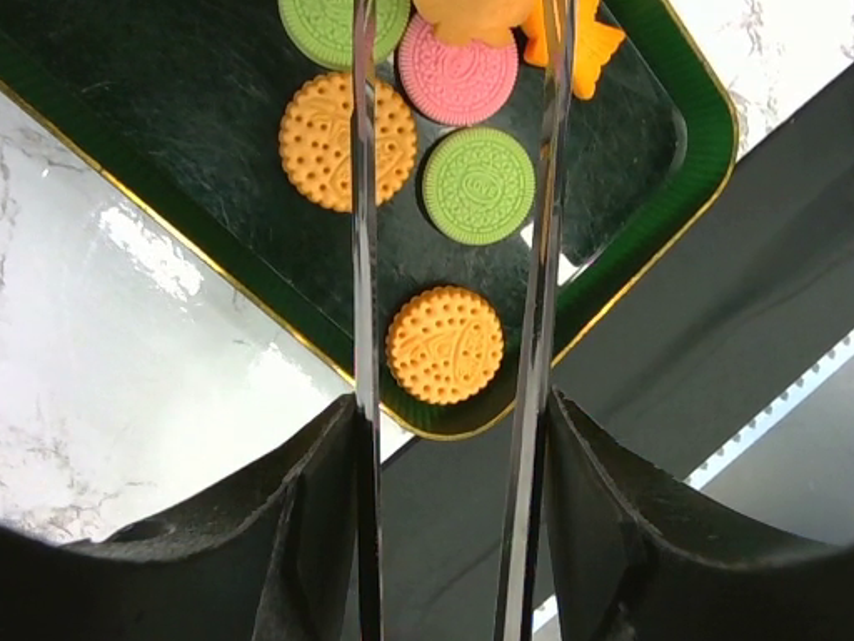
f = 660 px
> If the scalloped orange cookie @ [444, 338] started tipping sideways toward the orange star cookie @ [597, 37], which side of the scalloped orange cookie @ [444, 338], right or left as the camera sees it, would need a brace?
right
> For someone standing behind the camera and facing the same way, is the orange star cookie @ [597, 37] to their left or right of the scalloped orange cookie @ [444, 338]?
right
